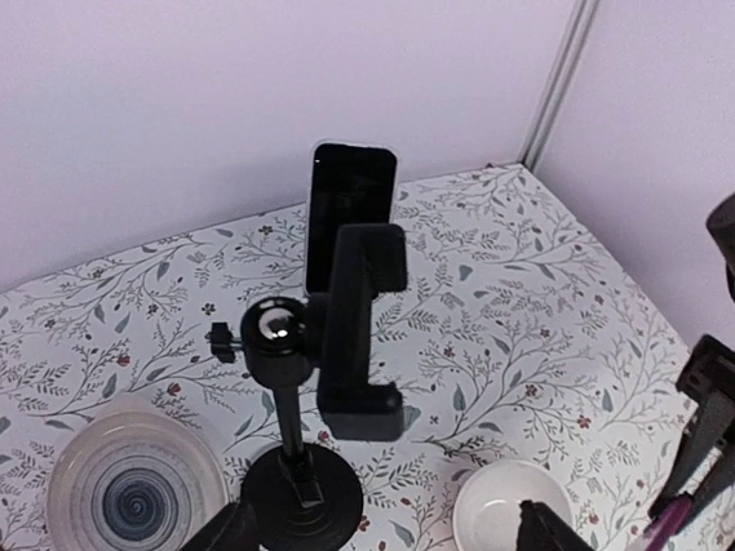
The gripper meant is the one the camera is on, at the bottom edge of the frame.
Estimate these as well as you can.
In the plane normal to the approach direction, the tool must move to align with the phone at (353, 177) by 3 centimeters left and 3 centimeters up.
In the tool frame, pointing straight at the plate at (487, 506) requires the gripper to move down.
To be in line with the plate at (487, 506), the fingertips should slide 10 centimeters right.
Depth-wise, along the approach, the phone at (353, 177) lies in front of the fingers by 30 centimeters.
